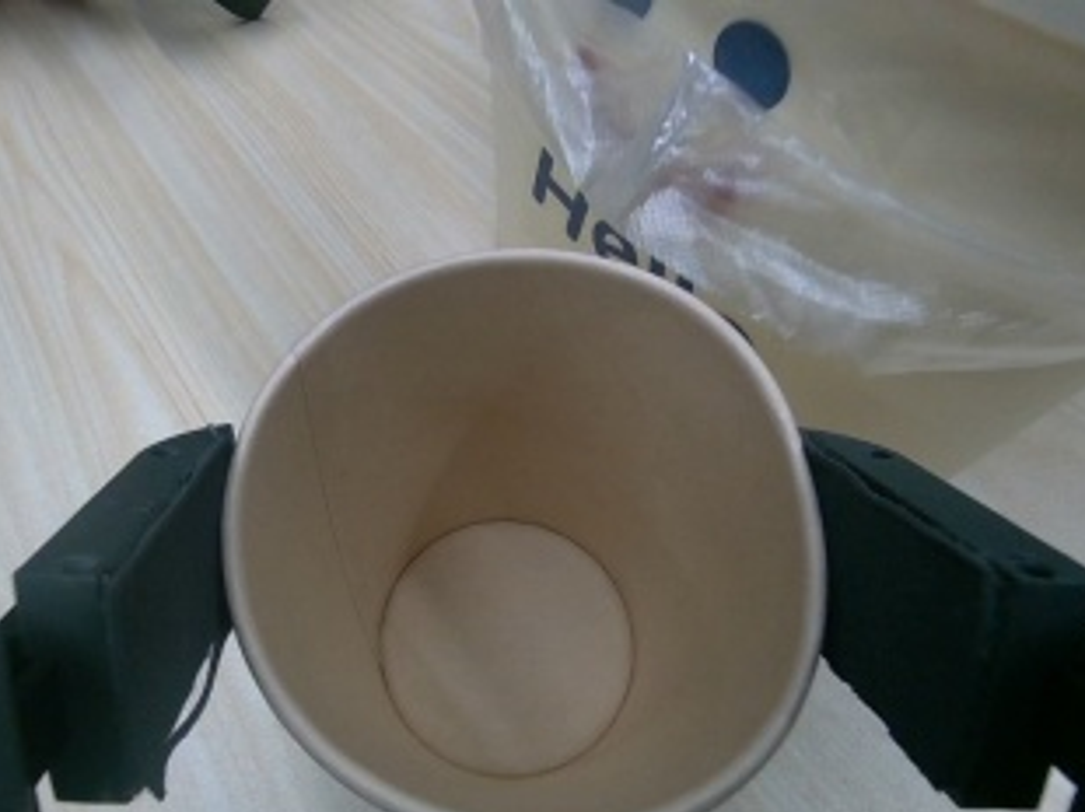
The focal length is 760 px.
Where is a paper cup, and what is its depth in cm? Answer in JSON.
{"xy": [523, 540], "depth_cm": 16.3}
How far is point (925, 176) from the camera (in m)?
0.10
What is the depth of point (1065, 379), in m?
0.12
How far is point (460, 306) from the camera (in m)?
0.10
